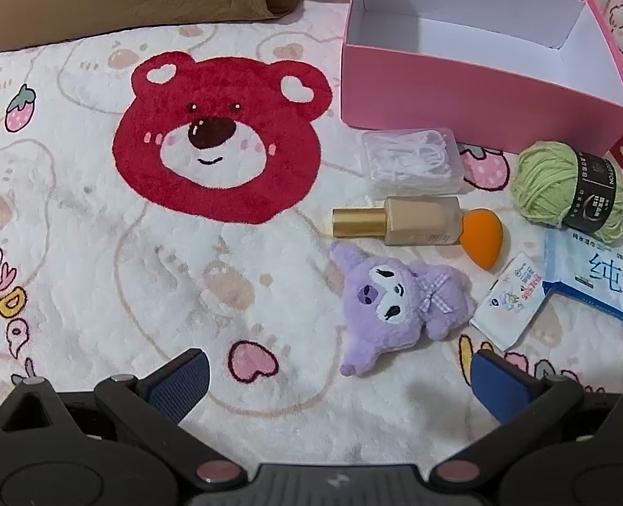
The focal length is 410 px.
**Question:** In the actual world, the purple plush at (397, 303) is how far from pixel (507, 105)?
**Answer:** 20.0 cm

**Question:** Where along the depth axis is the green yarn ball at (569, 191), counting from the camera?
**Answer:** 29.3 cm

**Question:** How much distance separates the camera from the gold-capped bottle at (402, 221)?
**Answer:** 32.6 cm

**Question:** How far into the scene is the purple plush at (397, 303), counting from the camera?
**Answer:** 28.6 cm

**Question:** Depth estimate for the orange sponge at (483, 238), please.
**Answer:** 31.5 cm

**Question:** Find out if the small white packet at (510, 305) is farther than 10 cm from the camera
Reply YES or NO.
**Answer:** YES

